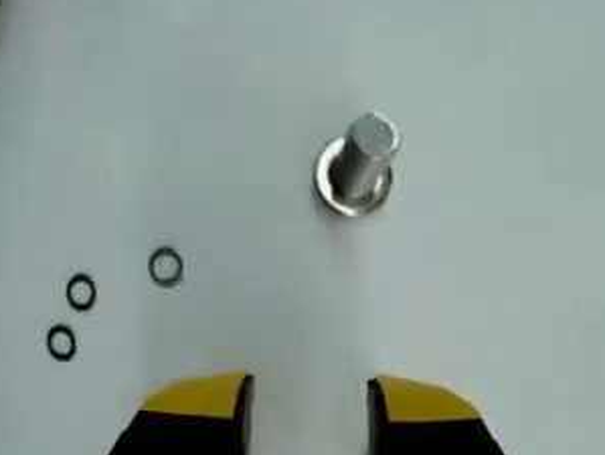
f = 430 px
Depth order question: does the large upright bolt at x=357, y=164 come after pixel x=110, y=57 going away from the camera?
no
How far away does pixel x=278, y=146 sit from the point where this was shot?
approximately 21.1 cm
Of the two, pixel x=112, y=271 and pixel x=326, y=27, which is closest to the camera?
pixel x=112, y=271
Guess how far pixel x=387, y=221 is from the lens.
approximately 20.5 cm
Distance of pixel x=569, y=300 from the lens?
approximately 20.1 cm
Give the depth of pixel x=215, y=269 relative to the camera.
approximately 19.7 cm
